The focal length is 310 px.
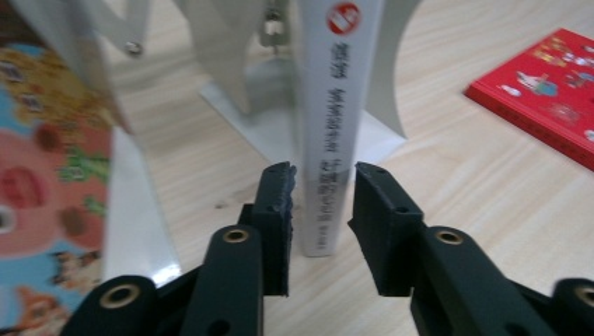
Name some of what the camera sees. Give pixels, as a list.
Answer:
- white book (329, 118)

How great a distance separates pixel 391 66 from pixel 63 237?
0.192 meters

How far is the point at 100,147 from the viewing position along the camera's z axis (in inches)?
6.77

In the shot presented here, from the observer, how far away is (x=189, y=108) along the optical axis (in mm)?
218

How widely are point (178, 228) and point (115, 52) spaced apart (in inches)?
7.42

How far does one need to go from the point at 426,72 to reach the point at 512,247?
16.3 centimetres

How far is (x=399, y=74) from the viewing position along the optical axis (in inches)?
10.27

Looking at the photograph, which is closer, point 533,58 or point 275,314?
point 275,314

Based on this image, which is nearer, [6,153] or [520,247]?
[6,153]

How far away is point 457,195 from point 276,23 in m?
0.184

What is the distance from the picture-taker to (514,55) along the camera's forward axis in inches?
11.57

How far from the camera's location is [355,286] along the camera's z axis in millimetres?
146

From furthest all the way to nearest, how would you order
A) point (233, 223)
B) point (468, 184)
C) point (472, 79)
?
1. point (472, 79)
2. point (468, 184)
3. point (233, 223)

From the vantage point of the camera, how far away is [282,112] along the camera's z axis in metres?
0.220

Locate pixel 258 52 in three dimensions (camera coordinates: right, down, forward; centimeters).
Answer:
(-3.4, -10.2, 26.6)

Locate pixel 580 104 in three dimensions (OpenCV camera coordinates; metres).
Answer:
(0.217, -0.049, 0.231)

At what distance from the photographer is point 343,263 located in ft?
0.501

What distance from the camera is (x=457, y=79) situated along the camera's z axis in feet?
0.859
